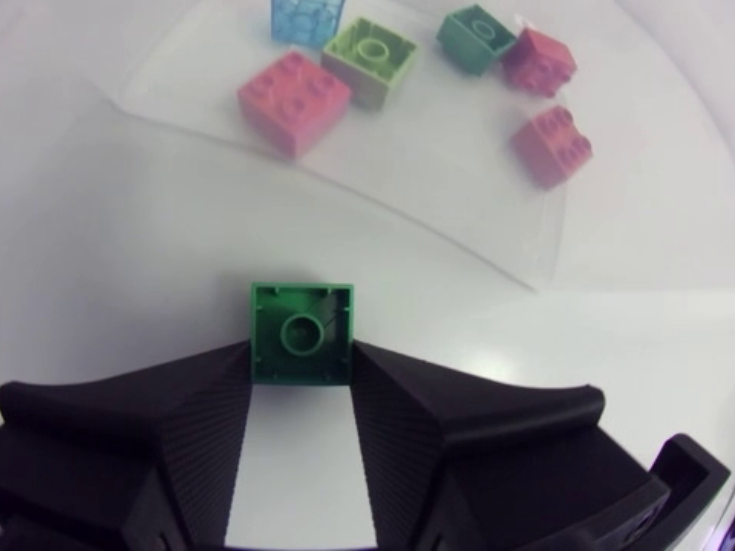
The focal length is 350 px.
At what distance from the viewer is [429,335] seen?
0.14 meters

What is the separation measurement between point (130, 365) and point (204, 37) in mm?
161

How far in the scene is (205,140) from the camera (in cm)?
12.6

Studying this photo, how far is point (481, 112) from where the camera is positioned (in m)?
0.16

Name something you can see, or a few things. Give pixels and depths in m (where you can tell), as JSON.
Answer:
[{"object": "dark green brick", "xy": [302, 332], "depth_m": 0.103}, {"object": "clear container", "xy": [443, 216]}]

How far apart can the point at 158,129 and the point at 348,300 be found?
0.366ft

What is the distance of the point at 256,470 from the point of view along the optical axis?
0.373 feet

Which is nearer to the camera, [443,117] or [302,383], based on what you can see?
[302,383]

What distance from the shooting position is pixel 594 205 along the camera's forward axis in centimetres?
16.9

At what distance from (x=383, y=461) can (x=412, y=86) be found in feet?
0.51

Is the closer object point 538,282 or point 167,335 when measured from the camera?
point 167,335

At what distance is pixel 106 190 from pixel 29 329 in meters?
0.07

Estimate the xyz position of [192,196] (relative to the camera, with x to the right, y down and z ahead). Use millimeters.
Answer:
(-68, -31, 122)

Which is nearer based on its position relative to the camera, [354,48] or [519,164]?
[354,48]

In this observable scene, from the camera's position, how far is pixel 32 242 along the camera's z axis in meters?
0.10

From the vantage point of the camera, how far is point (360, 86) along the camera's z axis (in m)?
0.13

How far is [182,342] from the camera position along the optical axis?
115mm

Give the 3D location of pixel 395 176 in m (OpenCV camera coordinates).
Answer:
(0.013, -0.041, 0.141)
